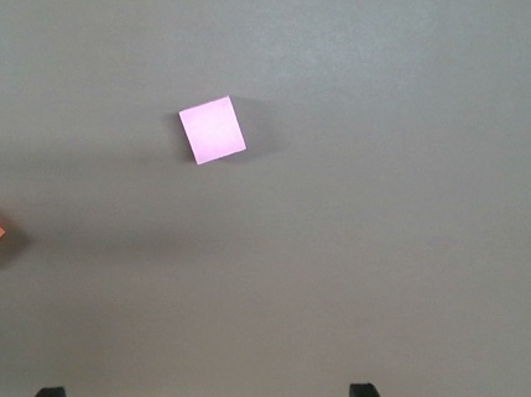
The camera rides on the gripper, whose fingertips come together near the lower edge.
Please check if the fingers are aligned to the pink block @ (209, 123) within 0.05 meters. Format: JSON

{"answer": false}

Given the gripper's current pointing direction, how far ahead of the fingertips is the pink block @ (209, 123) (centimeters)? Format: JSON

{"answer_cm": 39.1}

